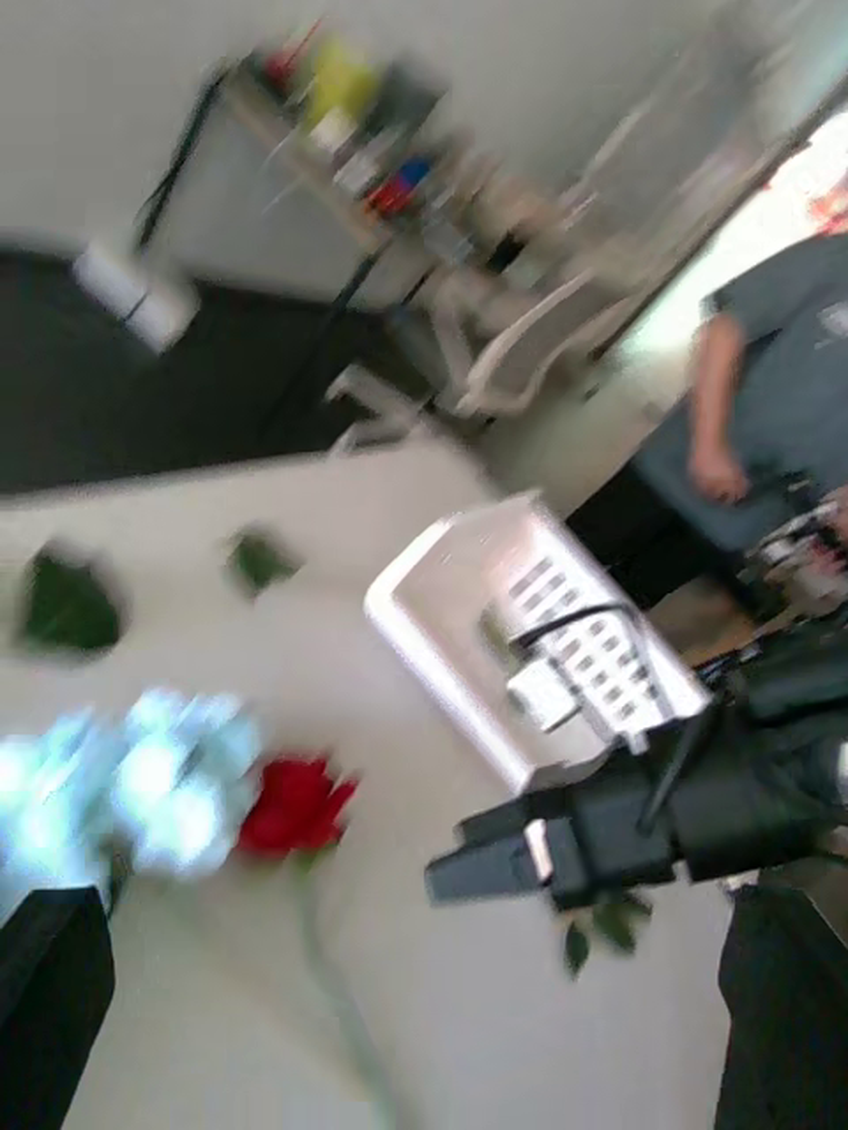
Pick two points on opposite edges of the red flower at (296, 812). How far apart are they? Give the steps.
Actual size ≈ 6.7 cm
Edge pixels: (284, 856), (313, 758)
Size in pixels = √((313 − 284)² + (856 − 758)²) = 102 px
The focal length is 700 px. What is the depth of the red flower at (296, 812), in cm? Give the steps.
Distance from the camera = focal length × actual size ÷ size in pixels = 700 × 6.7 ÷ 102 = 46.0 cm
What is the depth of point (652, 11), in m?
2.948
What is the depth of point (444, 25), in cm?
234.3
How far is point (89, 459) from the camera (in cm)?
172.1
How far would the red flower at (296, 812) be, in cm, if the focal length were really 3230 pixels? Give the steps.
Distance from the camera = focal length × actual size ÷ size in pixels = 3230 × 6.7 ÷ 102 = 212.2 cm
